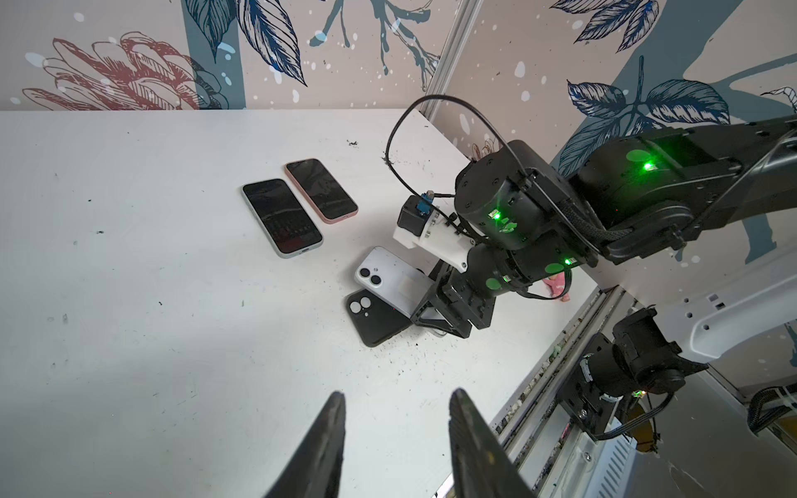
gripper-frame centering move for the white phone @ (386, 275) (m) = 0.011 left, 0.134 down
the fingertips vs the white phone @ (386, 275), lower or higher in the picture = lower
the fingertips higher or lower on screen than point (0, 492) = higher
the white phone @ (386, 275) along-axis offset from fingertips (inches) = 11.1
